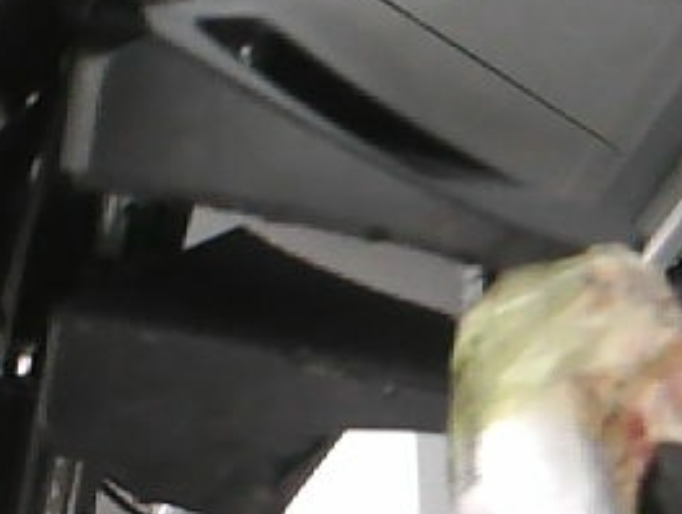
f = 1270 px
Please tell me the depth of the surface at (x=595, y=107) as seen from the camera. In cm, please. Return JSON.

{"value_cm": 130.3}

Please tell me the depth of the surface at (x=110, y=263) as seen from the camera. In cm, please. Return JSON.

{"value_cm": 18.3}

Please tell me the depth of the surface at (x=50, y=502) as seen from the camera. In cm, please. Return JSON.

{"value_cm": 20.1}

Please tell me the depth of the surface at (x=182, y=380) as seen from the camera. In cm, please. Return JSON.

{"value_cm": 17.5}

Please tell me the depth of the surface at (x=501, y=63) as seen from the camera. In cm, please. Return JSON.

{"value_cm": 122.8}

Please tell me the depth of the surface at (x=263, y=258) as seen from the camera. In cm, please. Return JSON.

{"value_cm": 18.8}

